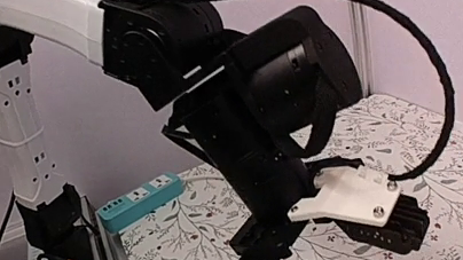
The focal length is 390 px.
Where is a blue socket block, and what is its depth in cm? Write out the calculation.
Position in the image: (122, 212)
Edge pixels: (103, 223), (179, 177)
Size in pixels = √((179 − 103)² + (223 − 177)²) = 89 px
True size ≈ 16.0 cm
Depth = focal length × true size ÷ size in pixels = 390 × 16.0 ÷ 89 = 70.1 cm
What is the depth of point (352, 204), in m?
0.25
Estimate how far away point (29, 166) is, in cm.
46.3
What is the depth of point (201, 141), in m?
0.27
